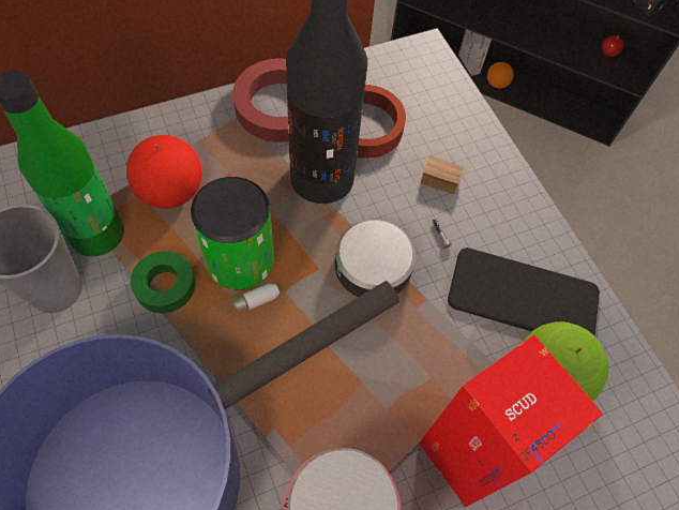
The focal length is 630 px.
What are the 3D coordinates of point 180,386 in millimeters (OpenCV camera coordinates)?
(-155, 128, 613)

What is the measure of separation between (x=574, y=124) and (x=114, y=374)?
178.2cm

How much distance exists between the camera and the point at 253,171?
74.3 cm

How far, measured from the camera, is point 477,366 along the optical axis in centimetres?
64.3

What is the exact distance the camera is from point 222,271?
632mm

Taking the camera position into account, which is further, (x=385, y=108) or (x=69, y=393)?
(x=385, y=108)

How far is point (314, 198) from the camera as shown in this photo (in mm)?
719

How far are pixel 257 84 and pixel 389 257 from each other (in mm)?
300

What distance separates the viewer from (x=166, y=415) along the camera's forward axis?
0.60 meters

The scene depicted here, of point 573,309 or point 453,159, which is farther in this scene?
point 453,159

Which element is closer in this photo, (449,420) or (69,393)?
(449,420)

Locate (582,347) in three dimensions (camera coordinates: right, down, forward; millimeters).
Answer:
(219, 84, 566)

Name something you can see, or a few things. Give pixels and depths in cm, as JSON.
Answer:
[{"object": "phone", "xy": [521, 293], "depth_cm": 67.8}, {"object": "bottle", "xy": [59, 169], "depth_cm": 55.4}, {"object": "plug", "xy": [256, 297], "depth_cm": 64.8}, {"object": "can", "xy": [374, 256], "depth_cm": 65.8}]

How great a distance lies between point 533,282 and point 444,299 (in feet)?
0.33

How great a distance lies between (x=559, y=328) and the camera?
59.4 centimetres

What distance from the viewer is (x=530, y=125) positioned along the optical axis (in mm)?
1995

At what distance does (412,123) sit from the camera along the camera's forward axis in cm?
79.3
